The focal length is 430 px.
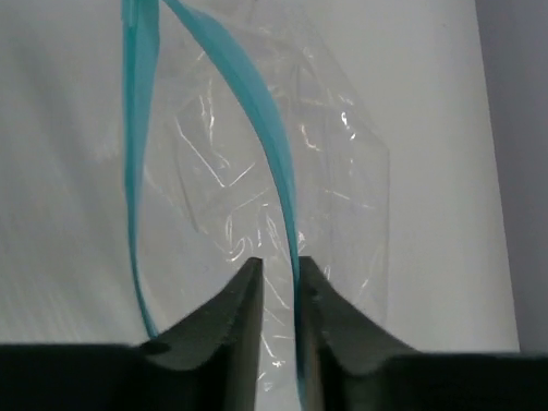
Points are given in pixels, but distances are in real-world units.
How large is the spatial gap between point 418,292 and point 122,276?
22.2 cm

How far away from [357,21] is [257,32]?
0.079 m

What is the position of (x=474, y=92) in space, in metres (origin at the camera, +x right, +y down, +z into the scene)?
(0.168, -0.095, 0.349)

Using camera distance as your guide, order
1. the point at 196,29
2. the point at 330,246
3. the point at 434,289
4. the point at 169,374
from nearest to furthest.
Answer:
the point at 169,374 < the point at 196,29 < the point at 330,246 < the point at 434,289

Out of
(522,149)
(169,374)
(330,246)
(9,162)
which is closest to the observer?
(169,374)

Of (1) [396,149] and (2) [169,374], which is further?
(1) [396,149]

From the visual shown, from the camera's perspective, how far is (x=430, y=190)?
0.326 meters

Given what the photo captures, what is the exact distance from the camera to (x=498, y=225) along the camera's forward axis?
0.384 meters

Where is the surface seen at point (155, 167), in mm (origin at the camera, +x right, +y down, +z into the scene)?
(-57, -18, 208)

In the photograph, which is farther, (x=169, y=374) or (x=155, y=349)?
(x=155, y=349)

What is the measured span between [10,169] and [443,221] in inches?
11.56

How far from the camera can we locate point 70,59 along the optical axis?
0.189m

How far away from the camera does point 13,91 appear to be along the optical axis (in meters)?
0.179

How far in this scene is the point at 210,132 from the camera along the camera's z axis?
0.222 meters

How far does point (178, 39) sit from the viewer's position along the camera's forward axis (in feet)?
0.689

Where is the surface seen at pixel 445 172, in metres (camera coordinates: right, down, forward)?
(0.136, -0.026, 0.334)

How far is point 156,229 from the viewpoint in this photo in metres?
0.213

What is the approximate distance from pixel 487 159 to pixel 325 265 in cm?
19.6

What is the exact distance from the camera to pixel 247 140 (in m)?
0.234

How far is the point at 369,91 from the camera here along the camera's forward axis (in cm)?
28.6

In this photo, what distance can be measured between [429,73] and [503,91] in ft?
0.365

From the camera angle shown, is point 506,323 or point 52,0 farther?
point 506,323

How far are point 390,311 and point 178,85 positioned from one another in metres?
0.214
